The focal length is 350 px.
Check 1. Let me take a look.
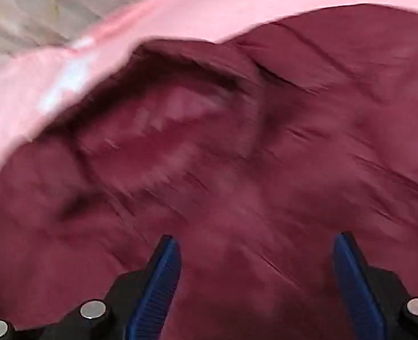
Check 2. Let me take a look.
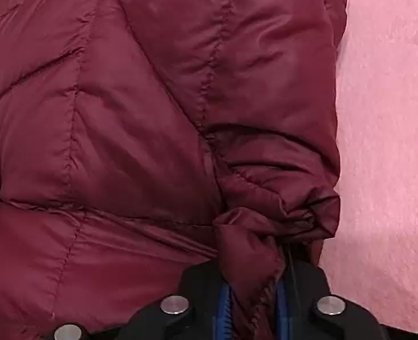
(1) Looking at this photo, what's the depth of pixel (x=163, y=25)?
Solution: 4.3 inches
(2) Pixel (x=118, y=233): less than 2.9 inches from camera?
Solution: nope
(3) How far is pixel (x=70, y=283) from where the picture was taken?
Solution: 4.5 inches
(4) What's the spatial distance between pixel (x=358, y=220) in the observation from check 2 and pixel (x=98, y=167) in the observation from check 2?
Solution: 3.6 inches
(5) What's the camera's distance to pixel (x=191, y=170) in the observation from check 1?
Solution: 8.7 inches
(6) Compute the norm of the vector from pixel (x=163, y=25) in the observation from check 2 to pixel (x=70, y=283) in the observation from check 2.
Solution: 3.7 inches
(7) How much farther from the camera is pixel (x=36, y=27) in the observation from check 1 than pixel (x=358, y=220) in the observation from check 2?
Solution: 13.9 inches
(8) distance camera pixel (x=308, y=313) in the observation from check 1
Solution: 5.5 inches
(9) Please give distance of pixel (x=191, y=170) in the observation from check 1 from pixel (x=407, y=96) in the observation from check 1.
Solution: 5.3 inches
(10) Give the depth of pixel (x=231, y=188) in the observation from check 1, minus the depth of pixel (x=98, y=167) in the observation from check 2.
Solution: 3.0 inches
